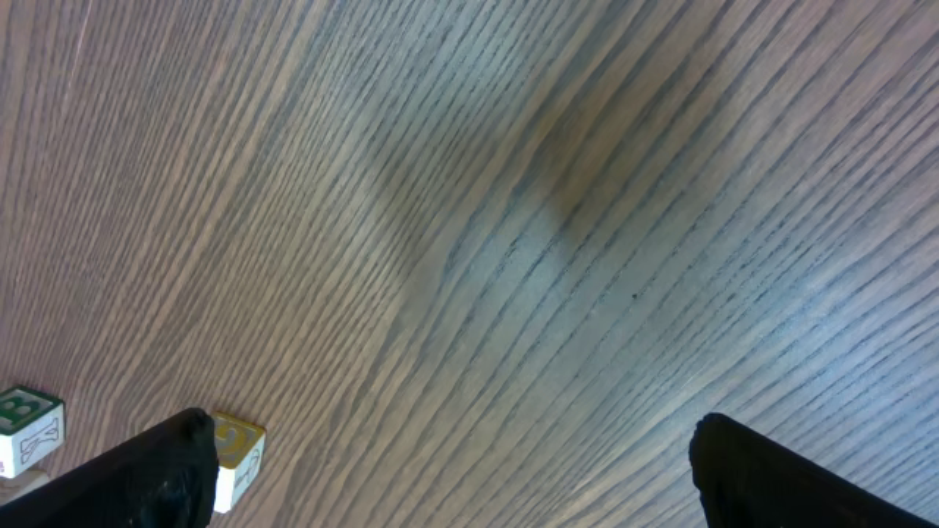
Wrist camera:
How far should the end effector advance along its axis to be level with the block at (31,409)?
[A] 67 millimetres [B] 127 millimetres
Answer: B
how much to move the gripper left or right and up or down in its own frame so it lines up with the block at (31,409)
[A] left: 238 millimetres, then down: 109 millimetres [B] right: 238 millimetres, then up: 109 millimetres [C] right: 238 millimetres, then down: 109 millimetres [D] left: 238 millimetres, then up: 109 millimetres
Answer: A
